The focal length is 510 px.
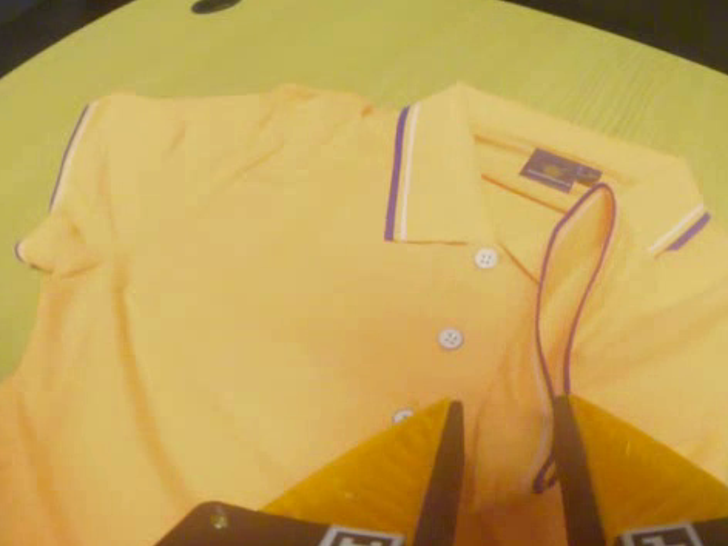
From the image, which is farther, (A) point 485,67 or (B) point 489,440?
(A) point 485,67

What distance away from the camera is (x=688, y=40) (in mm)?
318

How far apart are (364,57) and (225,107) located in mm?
118

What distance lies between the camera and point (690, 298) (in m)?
0.170

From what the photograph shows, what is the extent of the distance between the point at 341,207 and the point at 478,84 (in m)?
0.163

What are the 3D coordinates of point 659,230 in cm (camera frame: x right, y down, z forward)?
(14.9, -2.1, 21.8)

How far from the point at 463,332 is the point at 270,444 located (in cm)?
9.2

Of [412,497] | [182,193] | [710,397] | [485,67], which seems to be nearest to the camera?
[412,497]

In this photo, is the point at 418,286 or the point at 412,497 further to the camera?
the point at 418,286

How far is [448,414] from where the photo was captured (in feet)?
0.488

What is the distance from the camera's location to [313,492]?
0.107m

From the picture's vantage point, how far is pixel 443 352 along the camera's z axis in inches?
7.56

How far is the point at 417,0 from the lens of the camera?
0.410 meters

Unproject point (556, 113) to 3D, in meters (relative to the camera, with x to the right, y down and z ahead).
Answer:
(0.125, -0.120, 0.294)

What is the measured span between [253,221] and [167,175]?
75mm

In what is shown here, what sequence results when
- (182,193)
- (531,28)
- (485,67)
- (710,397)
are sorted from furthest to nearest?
(531,28) > (485,67) > (182,193) > (710,397)

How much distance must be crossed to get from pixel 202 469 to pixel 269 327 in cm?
7.4

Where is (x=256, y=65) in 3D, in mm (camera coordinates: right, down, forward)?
(-91, -172, 345)

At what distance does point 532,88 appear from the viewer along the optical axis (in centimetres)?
31.3

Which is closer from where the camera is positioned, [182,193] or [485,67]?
[182,193]

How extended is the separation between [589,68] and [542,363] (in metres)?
0.290

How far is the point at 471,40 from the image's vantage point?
14.10 inches

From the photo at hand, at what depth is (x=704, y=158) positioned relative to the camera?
25.6cm
